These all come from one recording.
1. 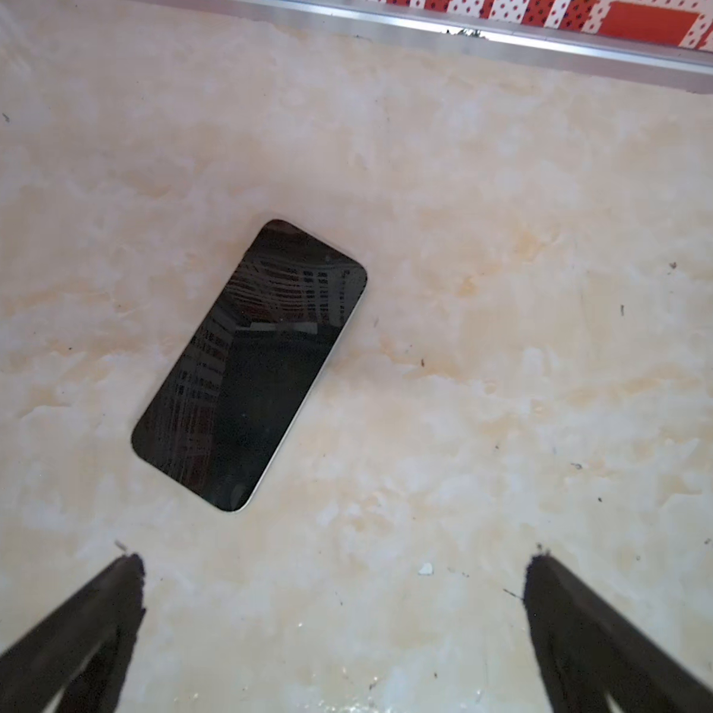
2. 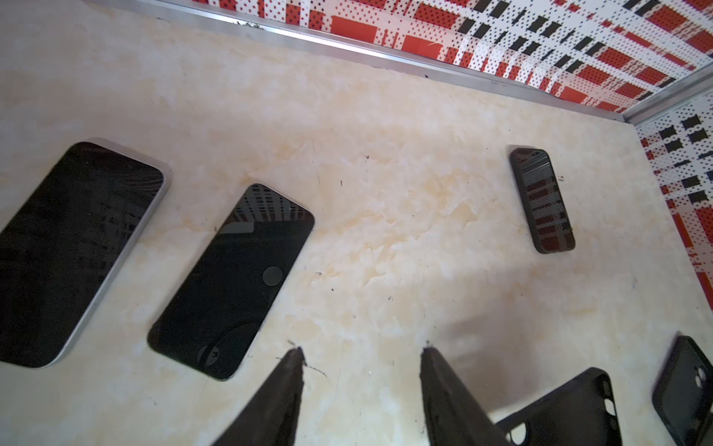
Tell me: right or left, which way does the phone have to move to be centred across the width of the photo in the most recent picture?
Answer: right
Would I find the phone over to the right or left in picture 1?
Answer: left
